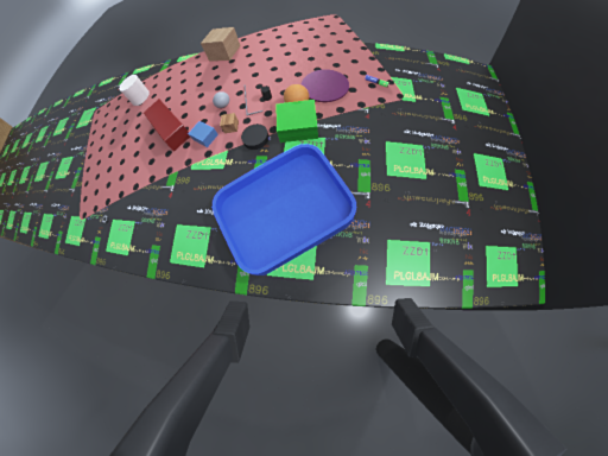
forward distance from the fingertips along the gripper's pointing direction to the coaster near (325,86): 35cm
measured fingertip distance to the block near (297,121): 32cm
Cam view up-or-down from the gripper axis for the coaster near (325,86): up
